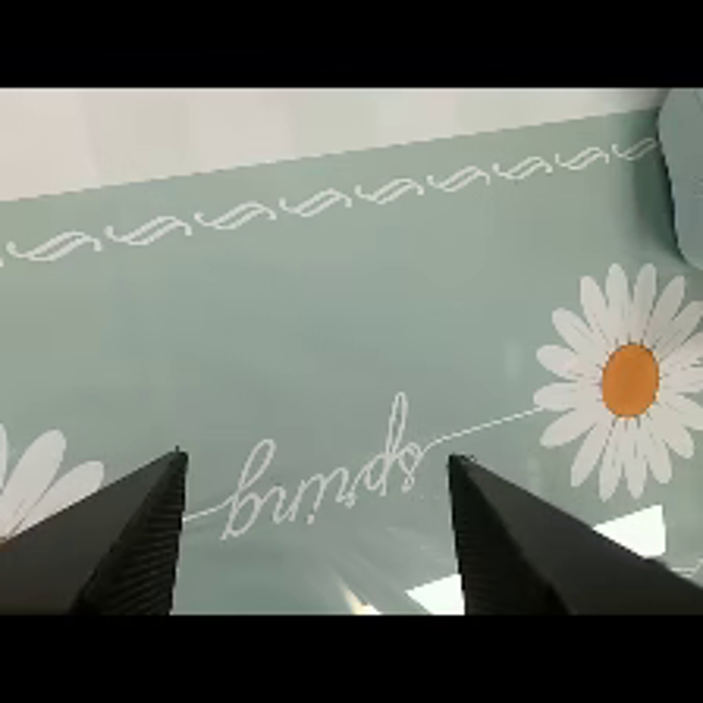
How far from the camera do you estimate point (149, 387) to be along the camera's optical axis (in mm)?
294

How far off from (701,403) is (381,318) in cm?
19.3

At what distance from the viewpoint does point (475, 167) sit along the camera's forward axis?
1.106ft

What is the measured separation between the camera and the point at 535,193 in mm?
350

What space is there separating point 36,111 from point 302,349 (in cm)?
13.4

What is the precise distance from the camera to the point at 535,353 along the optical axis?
359 millimetres

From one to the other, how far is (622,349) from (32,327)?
0.903 feet

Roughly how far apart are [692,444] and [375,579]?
19.0 cm

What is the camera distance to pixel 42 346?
0.278m

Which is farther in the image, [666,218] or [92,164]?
[666,218]

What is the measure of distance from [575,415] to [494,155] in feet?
0.434

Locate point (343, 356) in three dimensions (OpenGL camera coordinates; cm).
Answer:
(0.7, 0.3, -32.3)

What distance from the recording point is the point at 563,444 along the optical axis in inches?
14.55

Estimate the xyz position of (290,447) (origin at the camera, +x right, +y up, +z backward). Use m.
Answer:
(-0.016, -0.035, -0.318)

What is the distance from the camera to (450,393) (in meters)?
0.344

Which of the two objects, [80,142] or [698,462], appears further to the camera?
[698,462]

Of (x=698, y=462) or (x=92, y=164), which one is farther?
(x=698, y=462)

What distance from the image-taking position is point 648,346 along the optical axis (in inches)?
15.09

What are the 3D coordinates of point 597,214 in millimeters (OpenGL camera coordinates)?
(130, 72, -364)

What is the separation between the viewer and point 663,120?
14.63 inches

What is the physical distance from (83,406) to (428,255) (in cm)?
15.8
